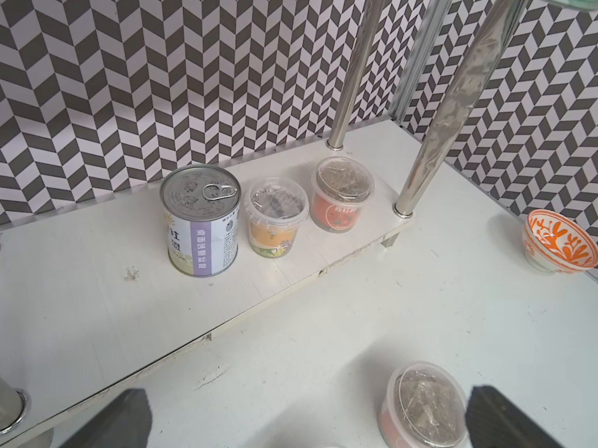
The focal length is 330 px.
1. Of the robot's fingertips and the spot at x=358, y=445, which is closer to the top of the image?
the robot's fingertips
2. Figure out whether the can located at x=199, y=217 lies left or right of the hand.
left
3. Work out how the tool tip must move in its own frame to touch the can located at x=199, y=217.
left by 3.2 inches, down by 2.2 inches, forward by 7.8 inches
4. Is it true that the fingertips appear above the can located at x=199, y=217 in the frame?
no
